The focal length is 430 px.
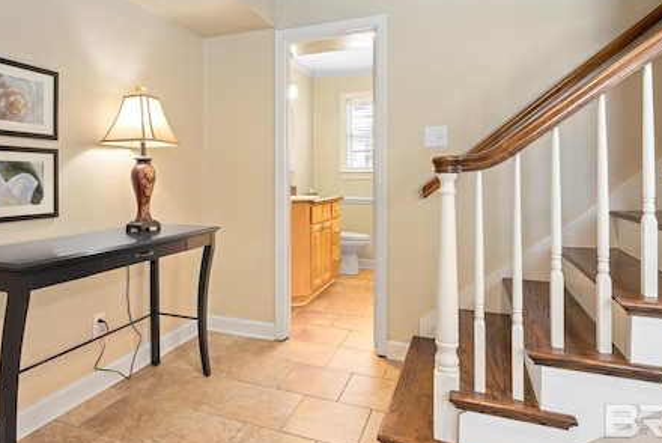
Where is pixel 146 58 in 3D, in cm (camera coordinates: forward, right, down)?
(239, -110, -97)

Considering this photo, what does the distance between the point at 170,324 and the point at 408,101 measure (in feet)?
6.67

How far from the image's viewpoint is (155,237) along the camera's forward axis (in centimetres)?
196

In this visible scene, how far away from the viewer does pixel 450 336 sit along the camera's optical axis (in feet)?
5.43

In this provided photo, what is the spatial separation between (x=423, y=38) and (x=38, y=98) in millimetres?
2083

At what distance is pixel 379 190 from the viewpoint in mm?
2691

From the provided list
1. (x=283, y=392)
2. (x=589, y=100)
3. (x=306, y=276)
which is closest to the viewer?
(x=589, y=100)

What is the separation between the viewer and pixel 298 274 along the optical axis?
12.3ft

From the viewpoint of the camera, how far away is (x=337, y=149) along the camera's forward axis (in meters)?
5.58

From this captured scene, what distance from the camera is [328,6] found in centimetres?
271

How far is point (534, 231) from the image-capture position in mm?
2479

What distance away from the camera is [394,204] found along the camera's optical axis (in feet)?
8.82

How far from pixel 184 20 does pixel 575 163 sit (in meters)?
2.40

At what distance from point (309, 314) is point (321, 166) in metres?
2.53

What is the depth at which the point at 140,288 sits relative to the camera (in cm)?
247

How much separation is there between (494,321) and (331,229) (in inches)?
86.0

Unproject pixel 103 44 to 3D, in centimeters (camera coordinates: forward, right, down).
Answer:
(207, -120, -93)

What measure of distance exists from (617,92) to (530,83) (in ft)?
1.27

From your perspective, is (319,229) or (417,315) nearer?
(417,315)

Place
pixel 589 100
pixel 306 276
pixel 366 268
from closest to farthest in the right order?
pixel 589 100 < pixel 306 276 < pixel 366 268

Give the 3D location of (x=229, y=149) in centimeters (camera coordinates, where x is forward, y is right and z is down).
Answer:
(299, -73, -51)

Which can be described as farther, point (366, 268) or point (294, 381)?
point (366, 268)
